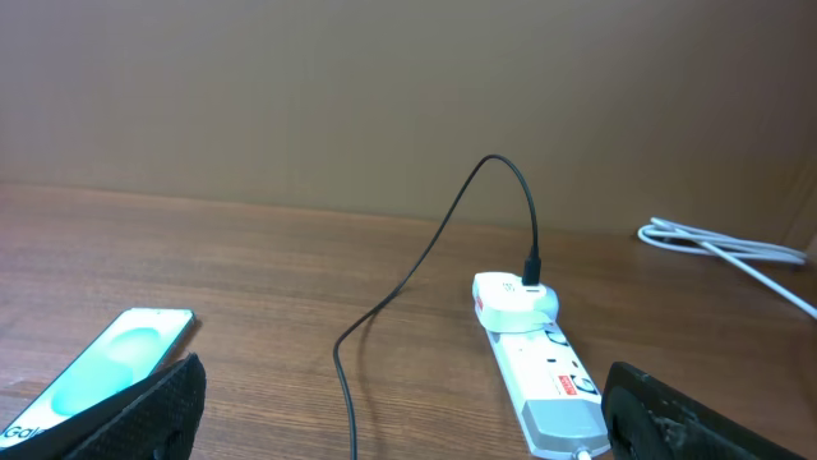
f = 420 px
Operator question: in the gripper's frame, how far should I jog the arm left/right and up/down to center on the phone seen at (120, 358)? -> 233 millimetres to the left; 164 millimetres down
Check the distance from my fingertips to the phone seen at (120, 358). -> 342 millimetres
